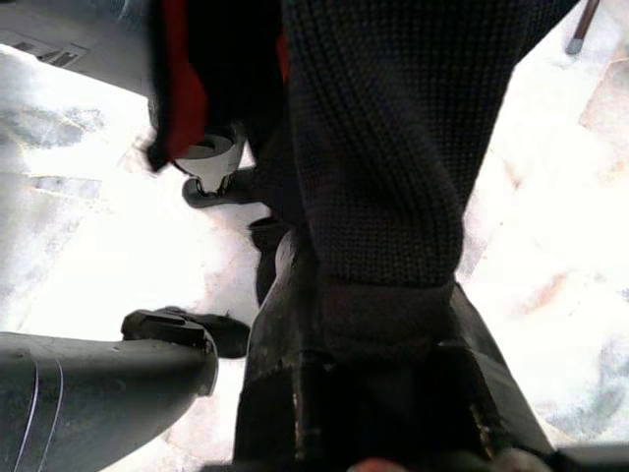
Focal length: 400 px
distant one of point column 601, row 399, point column 130, row 411 - point column 601, row 399
real distance point column 567, row 212 to point column 576, row 377 - 30.9 cm
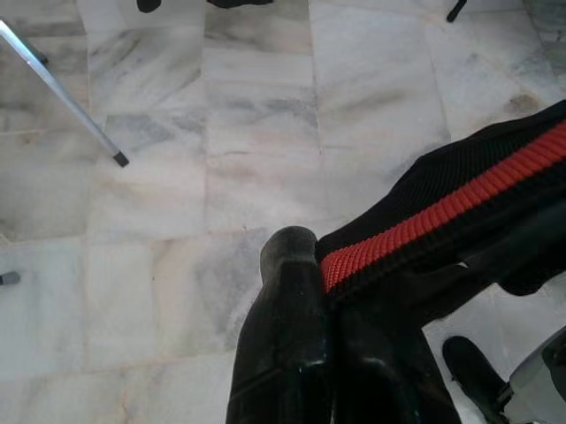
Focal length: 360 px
distant one of point column 435, row 190, point column 375, row 162 - point column 375, row 162
real distance point column 435, row 190 to point column 494, row 76 - 108.8 cm
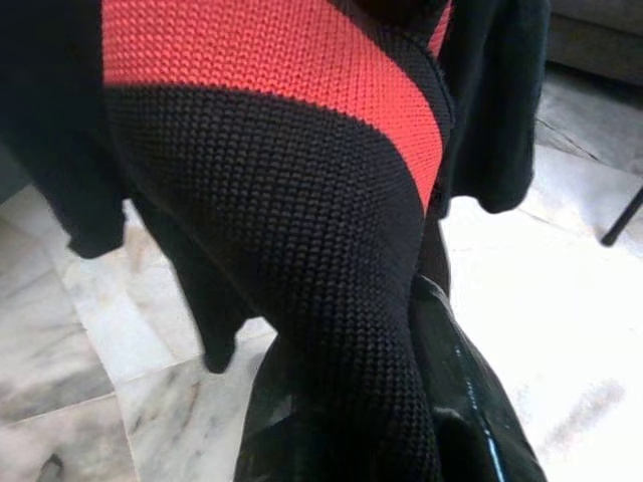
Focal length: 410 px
distant one of point column 576, row 372, point column 401, row 365 - point column 576, row 372
real distance point column 518, row 283 to point column 401, row 365 - 87.0 cm
